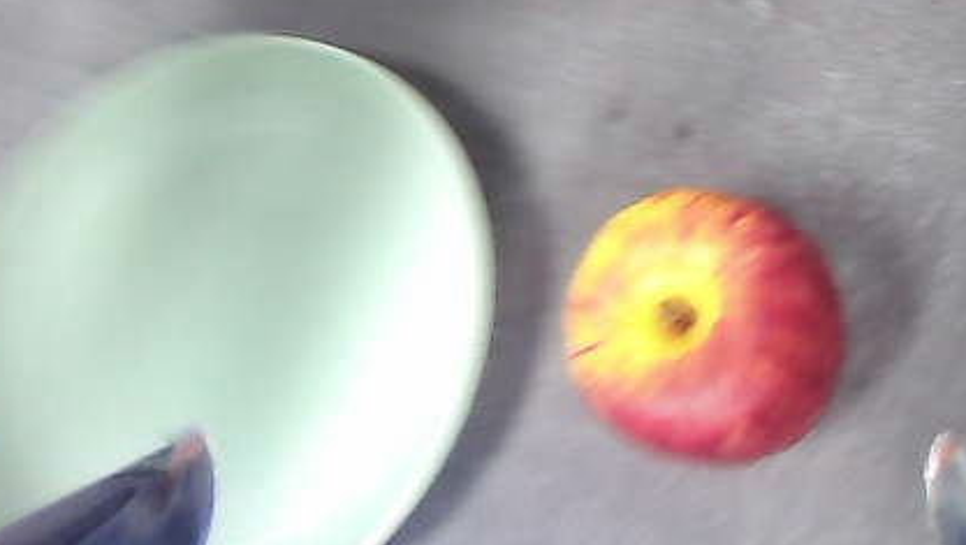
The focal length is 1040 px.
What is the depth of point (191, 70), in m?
0.366
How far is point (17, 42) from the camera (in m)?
0.426
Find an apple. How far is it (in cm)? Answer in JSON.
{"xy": [705, 323], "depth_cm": 24.9}
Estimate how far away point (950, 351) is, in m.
0.290
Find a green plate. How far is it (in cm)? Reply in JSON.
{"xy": [202, 323], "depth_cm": 36.1}
